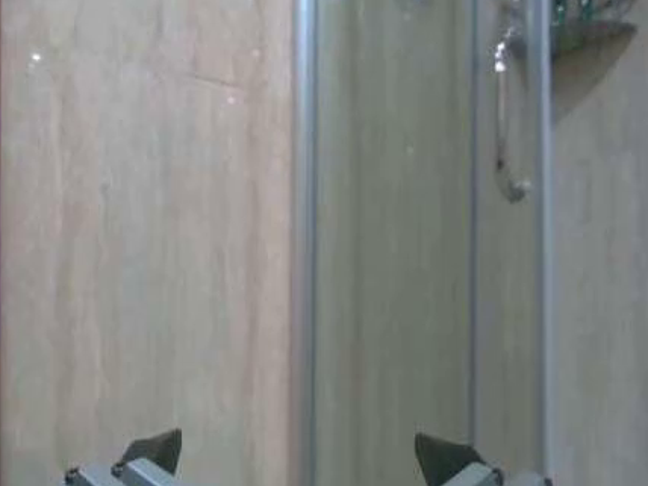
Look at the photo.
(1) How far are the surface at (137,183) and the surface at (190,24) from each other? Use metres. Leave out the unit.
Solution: 0.23
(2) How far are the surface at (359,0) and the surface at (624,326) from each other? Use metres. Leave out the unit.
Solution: 0.90
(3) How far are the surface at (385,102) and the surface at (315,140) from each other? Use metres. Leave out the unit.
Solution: 0.18
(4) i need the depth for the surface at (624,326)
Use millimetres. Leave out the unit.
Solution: 1264
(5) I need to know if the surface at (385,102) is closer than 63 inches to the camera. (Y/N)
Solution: Y.
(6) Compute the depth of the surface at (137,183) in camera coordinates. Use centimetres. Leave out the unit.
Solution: 78
